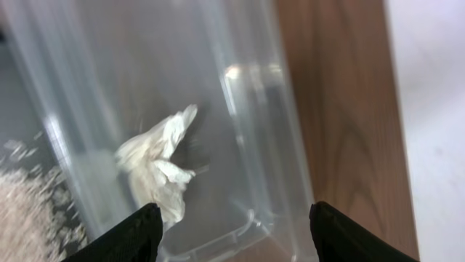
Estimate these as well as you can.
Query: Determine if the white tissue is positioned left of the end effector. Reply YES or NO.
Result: YES.
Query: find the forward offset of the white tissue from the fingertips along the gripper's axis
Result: 9.2 centimeters.
